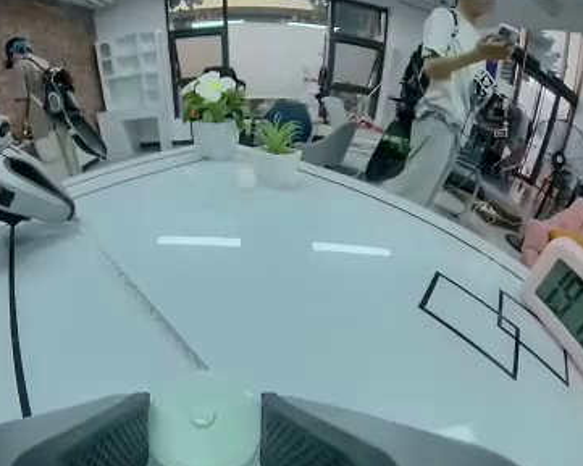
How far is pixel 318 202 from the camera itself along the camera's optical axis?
329mm

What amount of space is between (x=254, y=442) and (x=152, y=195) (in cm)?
30.5

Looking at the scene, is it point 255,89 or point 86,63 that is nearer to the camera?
point 86,63

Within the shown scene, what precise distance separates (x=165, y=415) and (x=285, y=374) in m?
0.07

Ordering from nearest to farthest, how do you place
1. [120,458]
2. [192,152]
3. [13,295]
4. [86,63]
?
1. [120,458]
2. [13,295]
3. [192,152]
4. [86,63]

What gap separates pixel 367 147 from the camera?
206.8 cm

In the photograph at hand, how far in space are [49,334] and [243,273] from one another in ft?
0.50

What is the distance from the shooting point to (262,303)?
0.543 ft

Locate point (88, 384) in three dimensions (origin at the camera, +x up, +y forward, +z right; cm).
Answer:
(-8.1, 8.3, -10.4)

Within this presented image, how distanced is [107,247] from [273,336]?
175 mm

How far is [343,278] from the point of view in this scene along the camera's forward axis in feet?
0.68

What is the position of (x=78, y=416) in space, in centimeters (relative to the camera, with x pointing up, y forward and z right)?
(-6.3, 4.6, -6.8)

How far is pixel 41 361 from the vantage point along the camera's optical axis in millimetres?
80

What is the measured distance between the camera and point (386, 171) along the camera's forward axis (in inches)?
59.71

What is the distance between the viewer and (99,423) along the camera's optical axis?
48 mm

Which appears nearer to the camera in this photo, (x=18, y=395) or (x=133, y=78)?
(x=18, y=395)

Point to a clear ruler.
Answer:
[141, 299]

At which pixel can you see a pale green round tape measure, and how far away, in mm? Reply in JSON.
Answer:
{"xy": [204, 444], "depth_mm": 78}

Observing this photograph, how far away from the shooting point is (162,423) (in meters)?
0.08
